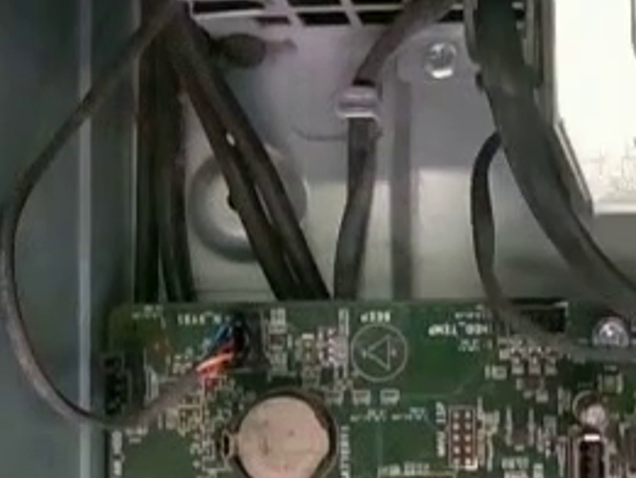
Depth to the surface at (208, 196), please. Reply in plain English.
The surface at (208, 196) sits about 23.7cm away.
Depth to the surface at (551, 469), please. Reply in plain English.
The surface at (551, 469) sits about 20.2cm away.
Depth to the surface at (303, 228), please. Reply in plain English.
The surface at (303, 228) sits about 23.3cm away.
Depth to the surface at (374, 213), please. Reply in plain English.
The surface at (374, 213) sits about 22.9cm away.
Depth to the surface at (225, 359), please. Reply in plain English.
The surface at (225, 359) sits about 19.7cm away.
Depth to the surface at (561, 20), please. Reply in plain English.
The surface at (561, 20) sits about 12.9cm away.
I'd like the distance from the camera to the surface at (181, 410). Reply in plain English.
21.8cm, roughly.
